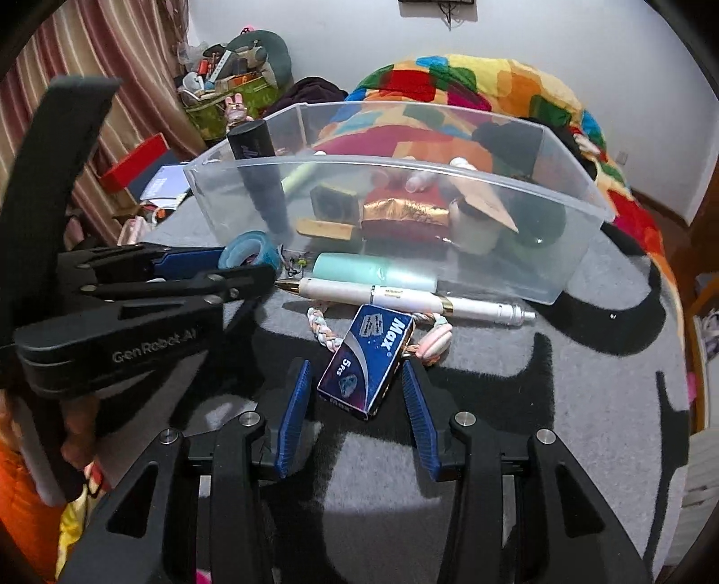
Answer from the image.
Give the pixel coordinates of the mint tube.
(372, 272)

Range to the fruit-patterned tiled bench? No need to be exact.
I don't see the fruit-patterned tiled bench anywhere in the frame.

